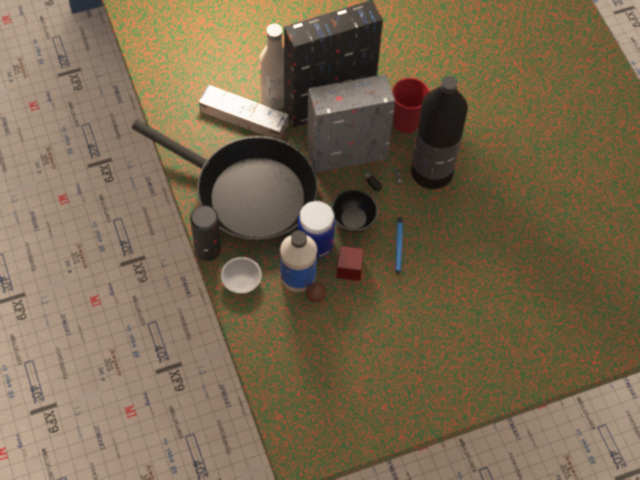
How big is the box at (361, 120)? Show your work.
Physical size ≈ 17.4 cm
Edges: (307, 131), (392, 115)
Apparent size = √((392 - 307)² + (131 - 115)²) = 86 px
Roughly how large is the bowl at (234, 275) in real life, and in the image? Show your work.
Physical size ≈ 7.6 cm
Edges: (221, 275), (260, 275)
Apparent size = 260 - 221 = 39 px
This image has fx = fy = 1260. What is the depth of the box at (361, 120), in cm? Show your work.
Distance = focal length · physical size / apparent size = 1260 · 17.4 / 86 = 254.9 cm
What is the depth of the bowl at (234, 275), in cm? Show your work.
Distance = focal length · physical size / apparent size = 1260 · 7.6 / 39 = 245.5 cm
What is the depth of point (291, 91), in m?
2.54
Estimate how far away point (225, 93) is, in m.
2.63
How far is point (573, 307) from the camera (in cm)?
245.2
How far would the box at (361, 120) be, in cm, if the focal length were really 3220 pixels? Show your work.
Distance = focal length · physical size / apparent size = 3220 · 17.4 / 86 = 651.5 cm
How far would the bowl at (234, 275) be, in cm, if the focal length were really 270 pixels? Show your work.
Distance = focal length · physical size / apparent size = 270 · 7.6 / 39 = 52.6 cm
